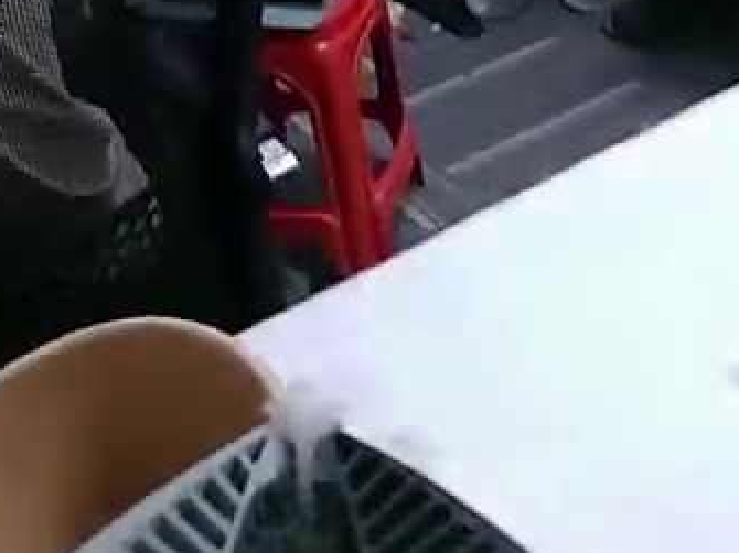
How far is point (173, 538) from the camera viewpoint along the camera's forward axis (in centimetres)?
10.6

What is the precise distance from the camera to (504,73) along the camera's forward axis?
2.01m

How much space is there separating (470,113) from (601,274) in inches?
60.22

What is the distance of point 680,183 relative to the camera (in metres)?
0.47

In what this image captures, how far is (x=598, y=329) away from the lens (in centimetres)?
41.6

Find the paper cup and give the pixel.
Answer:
(51, 490)

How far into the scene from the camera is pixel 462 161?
1.83 meters

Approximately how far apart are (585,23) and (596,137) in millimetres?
413

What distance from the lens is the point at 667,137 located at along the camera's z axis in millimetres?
494

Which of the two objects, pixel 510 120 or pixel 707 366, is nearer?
pixel 707 366

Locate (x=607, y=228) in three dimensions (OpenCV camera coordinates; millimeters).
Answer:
(109, -22, 457)

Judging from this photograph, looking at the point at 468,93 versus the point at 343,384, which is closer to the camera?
the point at 343,384

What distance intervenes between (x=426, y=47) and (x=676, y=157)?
1.70 metres

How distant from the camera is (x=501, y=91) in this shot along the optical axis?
77.48 inches

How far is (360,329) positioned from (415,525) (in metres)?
0.33

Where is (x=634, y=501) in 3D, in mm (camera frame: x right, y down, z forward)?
(94, 80, 358)

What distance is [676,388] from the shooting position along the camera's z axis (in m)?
0.39
